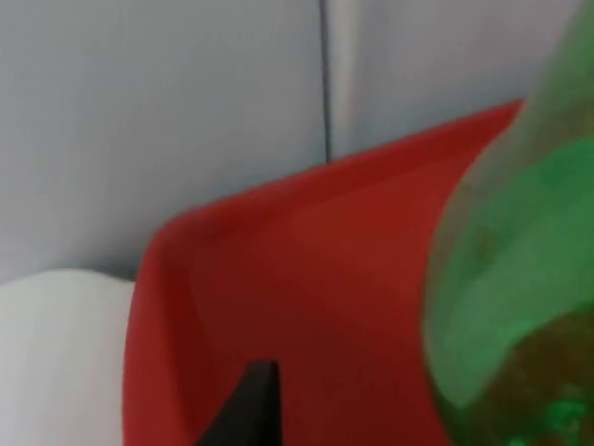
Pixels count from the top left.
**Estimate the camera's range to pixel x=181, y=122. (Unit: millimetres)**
224 mm

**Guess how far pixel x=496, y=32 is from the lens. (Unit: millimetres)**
260 mm

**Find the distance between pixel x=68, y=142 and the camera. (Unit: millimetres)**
210 mm

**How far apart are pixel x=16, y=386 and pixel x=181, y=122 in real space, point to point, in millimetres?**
117 mm

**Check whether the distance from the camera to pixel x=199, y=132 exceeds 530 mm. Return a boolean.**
false

